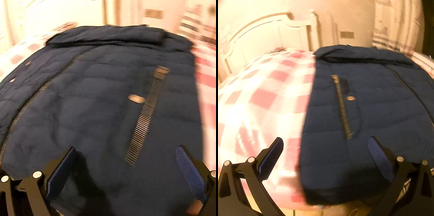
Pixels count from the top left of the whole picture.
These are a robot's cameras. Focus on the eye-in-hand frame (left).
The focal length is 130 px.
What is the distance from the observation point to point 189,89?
0.557ft

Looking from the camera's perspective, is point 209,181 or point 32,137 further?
point 32,137

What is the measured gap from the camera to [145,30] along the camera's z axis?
29.5 centimetres

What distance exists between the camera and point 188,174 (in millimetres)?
72

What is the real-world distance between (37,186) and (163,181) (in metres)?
0.10

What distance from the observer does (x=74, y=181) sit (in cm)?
10.4

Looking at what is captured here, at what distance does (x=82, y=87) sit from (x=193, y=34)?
2.933ft

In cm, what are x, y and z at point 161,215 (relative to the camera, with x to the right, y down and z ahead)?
(4.1, 9.1, 7.4)

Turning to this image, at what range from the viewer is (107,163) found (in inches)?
4.52

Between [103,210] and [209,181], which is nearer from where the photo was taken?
[209,181]

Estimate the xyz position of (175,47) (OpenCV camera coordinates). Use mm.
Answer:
(169, -162, 277)

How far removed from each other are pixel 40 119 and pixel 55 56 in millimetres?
243

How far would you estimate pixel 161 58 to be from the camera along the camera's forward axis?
0.25 metres

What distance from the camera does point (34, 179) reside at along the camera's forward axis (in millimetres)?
63

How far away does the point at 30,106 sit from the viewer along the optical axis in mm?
189

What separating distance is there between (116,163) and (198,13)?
3.230 ft

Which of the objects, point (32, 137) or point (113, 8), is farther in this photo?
point (113, 8)
